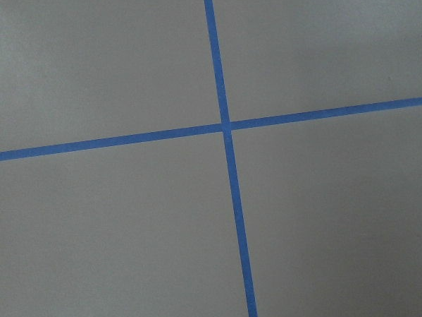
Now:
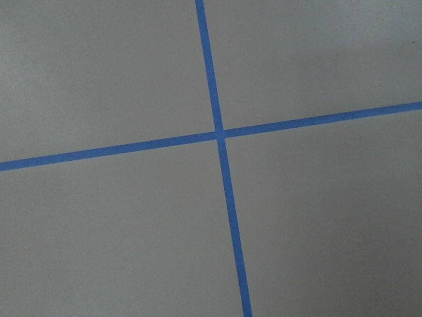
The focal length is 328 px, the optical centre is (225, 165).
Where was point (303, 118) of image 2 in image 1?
[311, 112]
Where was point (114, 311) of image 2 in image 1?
[117, 303]
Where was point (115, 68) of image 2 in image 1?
[121, 57]
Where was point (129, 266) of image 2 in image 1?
[133, 258]
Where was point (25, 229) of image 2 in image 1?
[28, 219]
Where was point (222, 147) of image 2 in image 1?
[229, 140]
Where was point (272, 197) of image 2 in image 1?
[278, 190]
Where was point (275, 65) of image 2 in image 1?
[282, 57]
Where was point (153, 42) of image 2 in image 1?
[160, 32]
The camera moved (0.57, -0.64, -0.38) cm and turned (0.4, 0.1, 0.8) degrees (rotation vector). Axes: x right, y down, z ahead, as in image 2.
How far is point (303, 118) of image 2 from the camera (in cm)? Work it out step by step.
In image 1: (311, 112)
Lens distortion: small
Without the rotation = (311, 112) rotated by (-0.4, -0.1, -0.8) degrees = (310, 113)
Parallax in x = 310 - 303 = 7 px, too small to triangulate
Depth ≈ 38.8 cm
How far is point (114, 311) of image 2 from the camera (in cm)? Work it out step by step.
In image 1: (117, 303)
Lens distortion: small
Without the rotation = (117, 303) rotated by (-0.4, -0.1, -0.8) degrees = (118, 307)
Parallax in x = 118 - 114 = 4 px, too small to triangulate
Depth ≈ 36.4 cm
